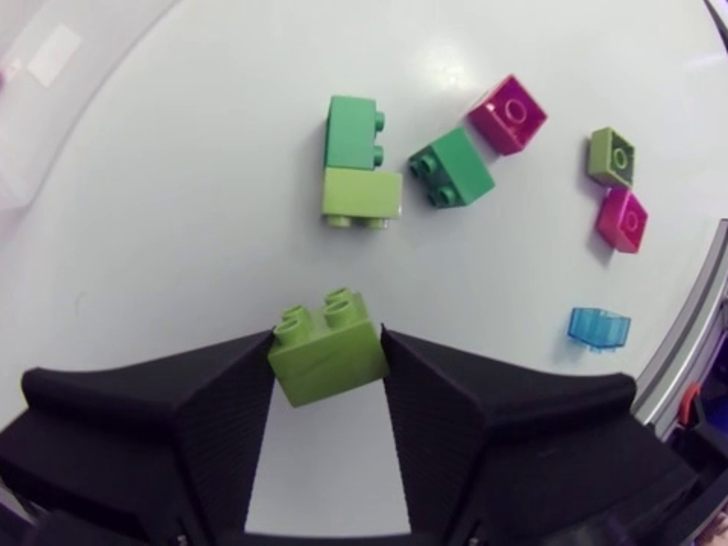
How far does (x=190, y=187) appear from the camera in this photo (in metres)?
0.151

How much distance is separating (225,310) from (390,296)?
84 mm

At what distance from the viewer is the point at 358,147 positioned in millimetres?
132

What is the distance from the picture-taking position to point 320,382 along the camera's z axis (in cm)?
9.3

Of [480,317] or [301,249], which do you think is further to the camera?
[480,317]

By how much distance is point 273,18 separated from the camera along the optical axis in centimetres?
14.5

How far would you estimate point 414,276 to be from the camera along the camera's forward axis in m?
0.175

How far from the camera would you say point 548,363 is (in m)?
0.199

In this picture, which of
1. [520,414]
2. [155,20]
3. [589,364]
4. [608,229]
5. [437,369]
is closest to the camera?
[520,414]

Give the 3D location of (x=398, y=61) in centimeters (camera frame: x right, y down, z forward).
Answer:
(2.1, -11.3, 16.0)

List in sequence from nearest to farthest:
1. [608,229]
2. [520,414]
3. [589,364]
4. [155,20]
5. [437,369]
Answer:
1. [520,414]
2. [437,369]
3. [155,20]
4. [608,229]
5. [589,364]

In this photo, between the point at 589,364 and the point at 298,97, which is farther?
the point at 589,364

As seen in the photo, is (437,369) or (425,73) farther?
(425,73)

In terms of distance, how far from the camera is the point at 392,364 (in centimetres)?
9.3

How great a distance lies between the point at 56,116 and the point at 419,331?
251 millimetres

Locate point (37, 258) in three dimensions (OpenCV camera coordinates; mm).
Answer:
(-195, -4, 137)

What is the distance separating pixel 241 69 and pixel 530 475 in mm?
192

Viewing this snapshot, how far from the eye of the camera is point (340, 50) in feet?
0.506

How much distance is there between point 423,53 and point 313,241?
12.2cm

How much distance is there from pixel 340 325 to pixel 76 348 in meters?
0.175

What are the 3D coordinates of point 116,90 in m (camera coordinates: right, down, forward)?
(-0.137, -0.101, 0.135)

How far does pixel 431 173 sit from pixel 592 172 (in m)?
0.123

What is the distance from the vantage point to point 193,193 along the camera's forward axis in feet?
0.496
